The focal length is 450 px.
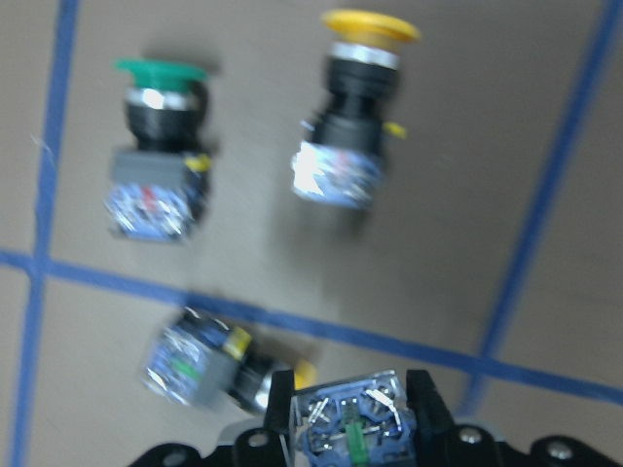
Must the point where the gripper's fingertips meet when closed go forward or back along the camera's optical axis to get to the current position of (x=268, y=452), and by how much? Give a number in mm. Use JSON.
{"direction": "back", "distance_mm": 53}

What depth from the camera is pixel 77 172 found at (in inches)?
8.84

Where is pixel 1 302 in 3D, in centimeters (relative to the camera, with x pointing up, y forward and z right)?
(-3.6, 24.3, -16.9)

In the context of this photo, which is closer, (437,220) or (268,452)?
(268,452)

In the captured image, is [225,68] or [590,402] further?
[590,402]

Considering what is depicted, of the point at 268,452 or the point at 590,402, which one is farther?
the point at 590,402

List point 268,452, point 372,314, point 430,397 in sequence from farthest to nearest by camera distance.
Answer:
point 372,314 → point 430,397 → point 268,452

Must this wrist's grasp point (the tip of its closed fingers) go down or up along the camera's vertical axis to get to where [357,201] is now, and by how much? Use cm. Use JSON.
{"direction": "up", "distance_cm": 7.2}

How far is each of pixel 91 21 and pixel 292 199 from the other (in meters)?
0.124

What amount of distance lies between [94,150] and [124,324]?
93 millimetres

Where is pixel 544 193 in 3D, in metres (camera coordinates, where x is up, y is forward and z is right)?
(0.020, 0.218, 0.111)

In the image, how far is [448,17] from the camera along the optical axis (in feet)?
0.661

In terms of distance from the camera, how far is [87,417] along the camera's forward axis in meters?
0.258

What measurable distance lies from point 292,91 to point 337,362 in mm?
141

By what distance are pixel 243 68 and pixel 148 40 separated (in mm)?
46

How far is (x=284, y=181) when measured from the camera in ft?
0.728

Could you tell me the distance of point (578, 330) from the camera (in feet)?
0.767

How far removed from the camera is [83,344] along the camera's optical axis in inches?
9.72

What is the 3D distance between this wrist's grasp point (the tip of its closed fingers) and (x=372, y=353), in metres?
0.083

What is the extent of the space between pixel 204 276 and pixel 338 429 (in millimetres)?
123

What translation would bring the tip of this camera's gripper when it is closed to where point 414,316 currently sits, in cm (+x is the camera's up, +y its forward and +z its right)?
(1.5, 7.5, 4.0)

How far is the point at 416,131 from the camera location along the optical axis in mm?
214

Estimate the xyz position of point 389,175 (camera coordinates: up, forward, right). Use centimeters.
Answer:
(2.9, 21.9, 3.7)

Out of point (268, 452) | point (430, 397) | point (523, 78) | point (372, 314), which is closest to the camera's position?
point (268, 452)

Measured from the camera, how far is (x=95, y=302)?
24.1 centimetres

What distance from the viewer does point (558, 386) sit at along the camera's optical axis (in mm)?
242

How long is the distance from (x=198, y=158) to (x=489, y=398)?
7.73 inches
